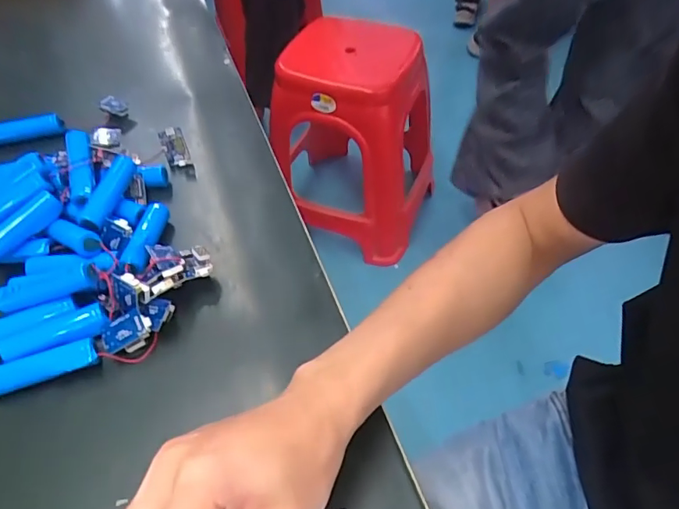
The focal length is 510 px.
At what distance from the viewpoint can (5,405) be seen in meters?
0.327

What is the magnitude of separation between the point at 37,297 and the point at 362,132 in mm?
841

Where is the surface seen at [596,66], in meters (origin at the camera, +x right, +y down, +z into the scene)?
(0.469, -0.340, 0.940)

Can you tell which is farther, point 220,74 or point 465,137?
point 465,137

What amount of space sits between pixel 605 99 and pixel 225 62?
74.6 centimetres

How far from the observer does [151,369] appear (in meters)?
0.344

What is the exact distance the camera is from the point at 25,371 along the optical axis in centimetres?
32.7

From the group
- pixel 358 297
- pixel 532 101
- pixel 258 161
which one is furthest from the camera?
pixel 358 297

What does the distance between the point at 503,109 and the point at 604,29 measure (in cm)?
23.5

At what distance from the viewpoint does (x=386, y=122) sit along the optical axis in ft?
3.597

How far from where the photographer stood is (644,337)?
1.066 feet

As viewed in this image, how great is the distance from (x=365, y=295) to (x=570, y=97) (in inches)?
24.29

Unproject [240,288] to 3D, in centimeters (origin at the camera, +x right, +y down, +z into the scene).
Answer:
(-7.4, 2.6, 38.3)

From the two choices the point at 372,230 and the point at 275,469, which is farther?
the point at 372,230

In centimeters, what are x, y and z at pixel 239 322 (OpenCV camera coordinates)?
(-7.2, 4.9, 36.7)

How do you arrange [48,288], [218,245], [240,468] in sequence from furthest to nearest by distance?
[218,245], [48,288], [240,468]

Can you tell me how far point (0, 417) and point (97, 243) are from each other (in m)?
0.130

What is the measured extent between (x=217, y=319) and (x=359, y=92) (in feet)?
2.631

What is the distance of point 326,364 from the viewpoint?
0.285m

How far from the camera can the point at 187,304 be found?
1.197 feet

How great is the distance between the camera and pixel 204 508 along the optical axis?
19.7 centimetres

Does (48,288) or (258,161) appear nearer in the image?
(48,288)

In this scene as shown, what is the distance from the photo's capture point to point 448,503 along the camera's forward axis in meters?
0.392
